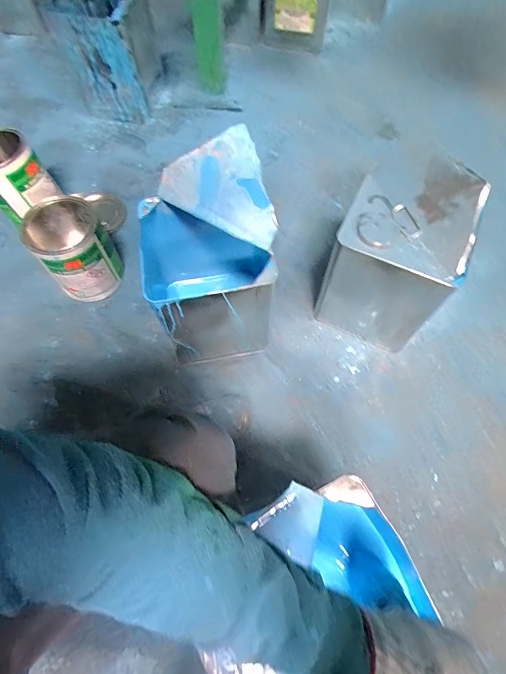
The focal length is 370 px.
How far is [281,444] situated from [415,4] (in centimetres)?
175.0

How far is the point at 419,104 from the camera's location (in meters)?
1.26

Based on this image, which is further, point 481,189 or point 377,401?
point 377,401

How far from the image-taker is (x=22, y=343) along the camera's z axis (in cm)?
92.4

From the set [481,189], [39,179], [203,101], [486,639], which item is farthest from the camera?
[203,101]

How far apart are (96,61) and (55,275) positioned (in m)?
0.84

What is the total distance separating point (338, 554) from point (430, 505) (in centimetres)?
37.1

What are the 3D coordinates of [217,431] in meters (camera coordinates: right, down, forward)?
(-0.081, 0.218, 0.852)

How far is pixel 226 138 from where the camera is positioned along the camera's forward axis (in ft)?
2.07

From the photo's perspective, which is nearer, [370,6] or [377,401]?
[377,401]

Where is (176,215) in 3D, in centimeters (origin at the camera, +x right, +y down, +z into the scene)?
(-14.7, -23.3, 71.1)

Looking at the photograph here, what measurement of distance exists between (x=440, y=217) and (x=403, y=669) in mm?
650

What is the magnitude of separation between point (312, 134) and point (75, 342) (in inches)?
39.01

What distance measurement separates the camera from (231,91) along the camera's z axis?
3.881 ft

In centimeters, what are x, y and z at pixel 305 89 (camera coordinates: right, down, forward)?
(17.9, -83.9, 125.3)

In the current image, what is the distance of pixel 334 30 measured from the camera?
4.783 ft

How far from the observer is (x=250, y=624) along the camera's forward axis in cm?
25.6

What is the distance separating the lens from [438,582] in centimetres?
71.6

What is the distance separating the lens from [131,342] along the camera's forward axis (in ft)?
2.94

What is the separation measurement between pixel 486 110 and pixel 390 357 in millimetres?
997

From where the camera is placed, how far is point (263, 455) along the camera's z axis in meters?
0.83

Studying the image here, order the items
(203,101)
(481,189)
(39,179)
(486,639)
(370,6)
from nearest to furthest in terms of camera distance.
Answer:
(481,189), (486,639), (39,179), (203,101), (370,6)

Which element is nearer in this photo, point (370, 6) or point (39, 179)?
point (39, 179)
